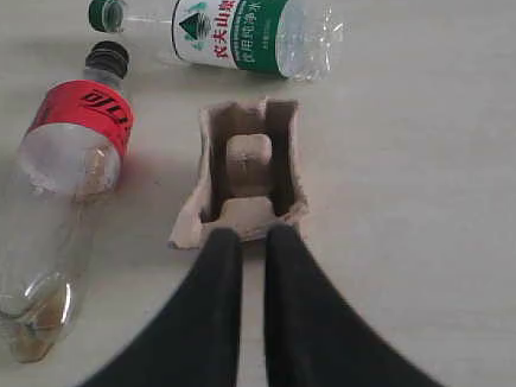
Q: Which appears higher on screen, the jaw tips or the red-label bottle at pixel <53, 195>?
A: the red-label bottle at pixel <53, 195>
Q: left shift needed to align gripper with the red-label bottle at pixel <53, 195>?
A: yep
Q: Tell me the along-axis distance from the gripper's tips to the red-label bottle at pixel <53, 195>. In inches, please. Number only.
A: 8.3
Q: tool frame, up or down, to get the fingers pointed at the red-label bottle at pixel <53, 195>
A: down
